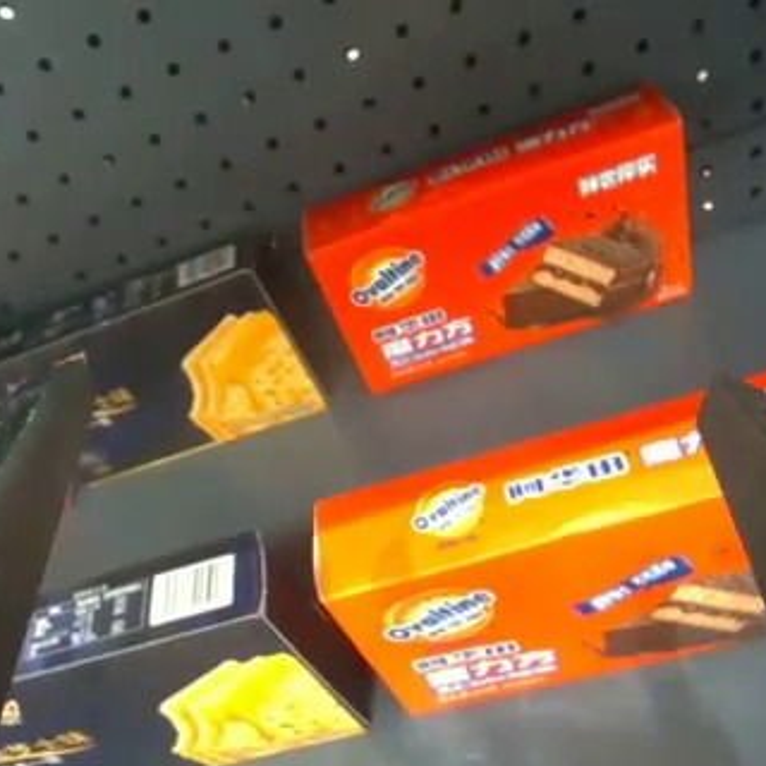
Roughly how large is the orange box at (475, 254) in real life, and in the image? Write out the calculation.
Physical size ≈ 17.5 cm
Edge pixels: (331, 303), (685, 185)
Size in pixels = √((685 - 331)² + (303 - 185)²) = 373 px
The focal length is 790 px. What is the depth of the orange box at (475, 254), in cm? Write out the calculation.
Depth = focal length · physical size / size in pixels = 790 · 17.5 / 373 = 37.1 cm
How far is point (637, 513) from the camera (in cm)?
22.9
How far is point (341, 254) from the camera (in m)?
0.376
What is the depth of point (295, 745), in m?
0.323
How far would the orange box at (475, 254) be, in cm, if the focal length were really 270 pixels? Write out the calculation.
Depth = focal length · physical size / size in pixels = 270 · 17.5 / 373 = 12.7 cm
